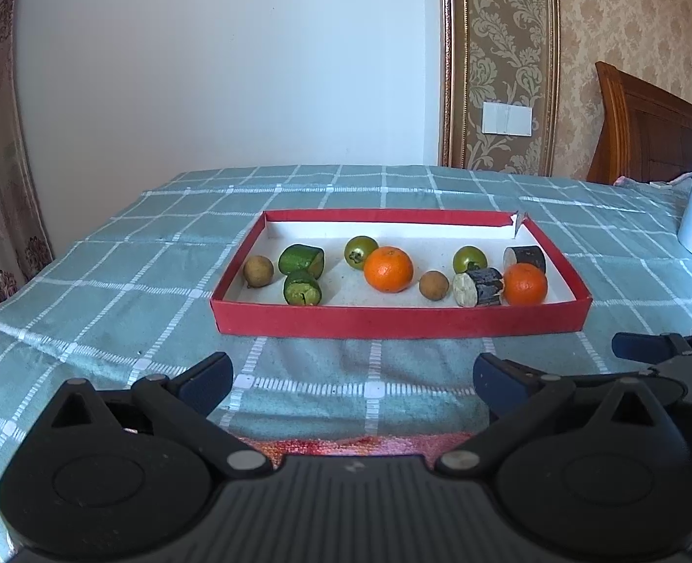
Less than 49 centimeters between the lens and pixel (85, 316)? Answer yes or no.
Yes
How far apart are pixel (125, 66) and pixel (389, 300) in real space, point to point? Tell me briefly.
92.6 centimeters or so.
what is distance between pixel (292, 457) and pixel (193, 64)
Answer in a sentence.
That's roughly 97.5 centimeters.
Is the camera more than 80 centimeters away from pixel (198, 205)? Answer yes or no.
No
Quick one: pixel (193, 64) nearer the lens than pixel (292, 457)? Answer yes or no.
No
